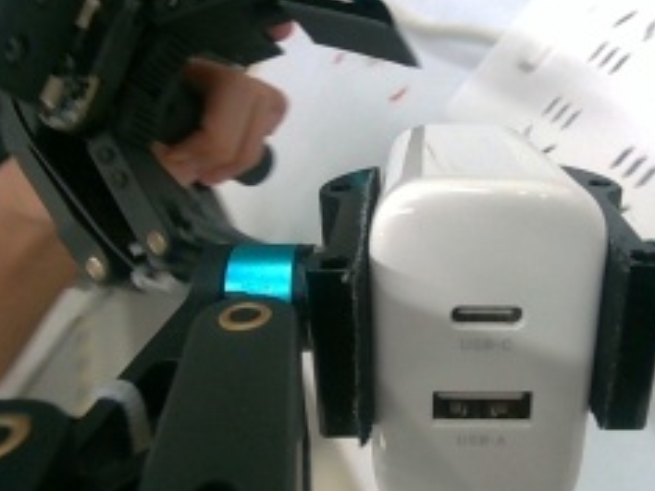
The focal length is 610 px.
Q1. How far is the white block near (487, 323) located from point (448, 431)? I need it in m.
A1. 0.020 m.

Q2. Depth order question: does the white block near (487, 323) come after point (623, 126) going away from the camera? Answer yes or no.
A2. No.

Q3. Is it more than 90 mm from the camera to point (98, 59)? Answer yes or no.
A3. Yes.

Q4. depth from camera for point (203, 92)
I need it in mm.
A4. 243 mm.

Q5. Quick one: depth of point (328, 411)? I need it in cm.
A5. 9.2 cm.

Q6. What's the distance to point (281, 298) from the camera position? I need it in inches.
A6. 3.6 in.

